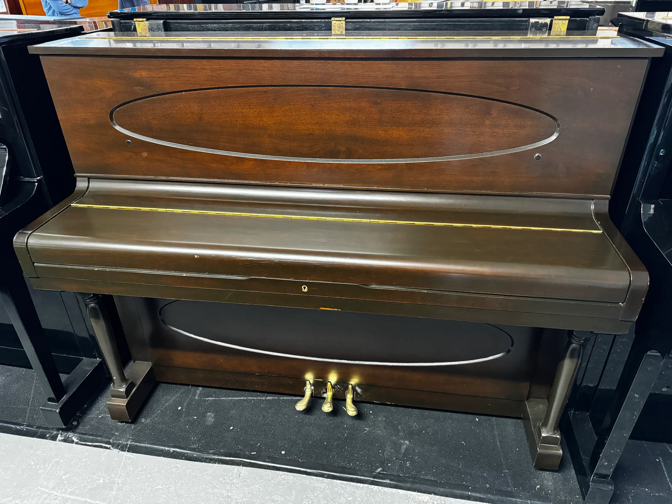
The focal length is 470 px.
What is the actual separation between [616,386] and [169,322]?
4.50 feet

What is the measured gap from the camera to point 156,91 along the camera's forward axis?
1.27 meters

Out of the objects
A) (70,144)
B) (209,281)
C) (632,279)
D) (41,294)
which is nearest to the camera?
(632,279)

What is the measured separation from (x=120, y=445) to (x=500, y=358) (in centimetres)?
126

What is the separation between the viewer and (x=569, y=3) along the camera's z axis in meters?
1.36

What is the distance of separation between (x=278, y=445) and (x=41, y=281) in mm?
861

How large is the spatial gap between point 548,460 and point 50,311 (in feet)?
5.71

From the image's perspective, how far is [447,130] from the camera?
3.94 ft

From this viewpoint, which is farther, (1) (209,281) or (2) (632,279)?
(1) (209,281)

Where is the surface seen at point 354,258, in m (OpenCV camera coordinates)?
(0.04, 0.02, 1.07)

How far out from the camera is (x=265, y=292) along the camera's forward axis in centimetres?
115

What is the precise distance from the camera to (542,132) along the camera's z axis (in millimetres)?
1174

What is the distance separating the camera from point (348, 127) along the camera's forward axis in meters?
1.23

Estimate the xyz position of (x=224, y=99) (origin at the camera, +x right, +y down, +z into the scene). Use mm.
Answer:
(-296, -404, 1251)

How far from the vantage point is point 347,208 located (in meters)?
1.27

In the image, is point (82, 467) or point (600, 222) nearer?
point (600, 222)

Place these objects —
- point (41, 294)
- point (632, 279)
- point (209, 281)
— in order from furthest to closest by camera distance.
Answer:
point (41, 294) → point (209, 281) → point (632, 279)

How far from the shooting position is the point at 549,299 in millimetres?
1027

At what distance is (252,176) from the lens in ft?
4.38

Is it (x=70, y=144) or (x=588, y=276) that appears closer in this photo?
(x=588, y=276)

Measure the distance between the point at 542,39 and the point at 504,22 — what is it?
0.14 m

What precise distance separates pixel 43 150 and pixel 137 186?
12.3 inches

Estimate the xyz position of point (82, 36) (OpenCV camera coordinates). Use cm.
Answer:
(-76, -65, 142)
